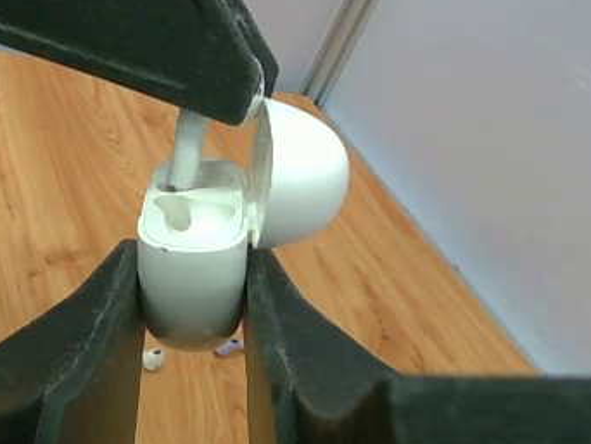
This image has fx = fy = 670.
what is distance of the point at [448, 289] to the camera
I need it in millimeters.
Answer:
716mm
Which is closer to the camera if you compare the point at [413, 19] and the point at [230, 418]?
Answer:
The point at [230, 418]
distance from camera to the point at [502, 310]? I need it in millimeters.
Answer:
735mm
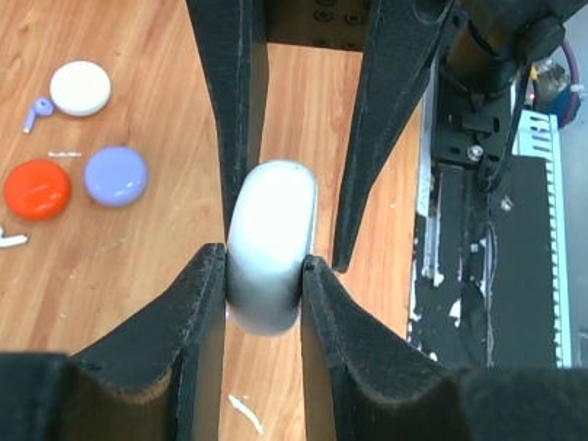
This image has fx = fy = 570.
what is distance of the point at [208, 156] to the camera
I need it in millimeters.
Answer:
474mm
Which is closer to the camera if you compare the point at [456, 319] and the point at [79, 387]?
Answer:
The point at [79, 387]
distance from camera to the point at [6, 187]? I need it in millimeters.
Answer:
420mm
